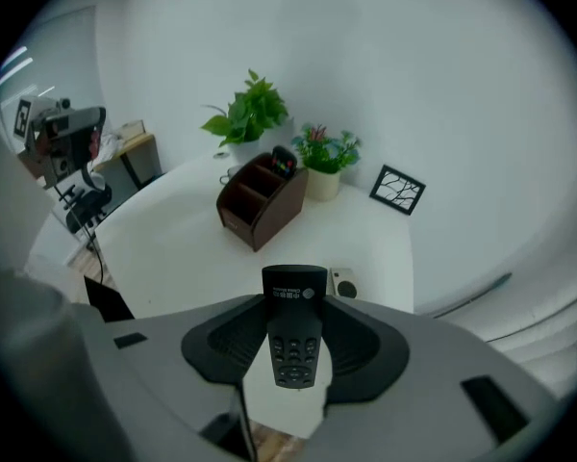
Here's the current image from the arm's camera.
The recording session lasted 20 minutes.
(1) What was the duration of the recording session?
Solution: 20 minutes
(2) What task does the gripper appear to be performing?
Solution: Picking up or placing a remote control
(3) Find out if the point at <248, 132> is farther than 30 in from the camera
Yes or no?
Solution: No.
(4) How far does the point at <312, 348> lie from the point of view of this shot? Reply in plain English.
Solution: 3.9 in, roughly.
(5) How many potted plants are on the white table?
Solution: Two
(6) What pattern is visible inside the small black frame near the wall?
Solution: Dark branching lines
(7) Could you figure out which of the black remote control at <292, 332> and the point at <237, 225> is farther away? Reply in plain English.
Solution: The point at <237, 225> is deeper.
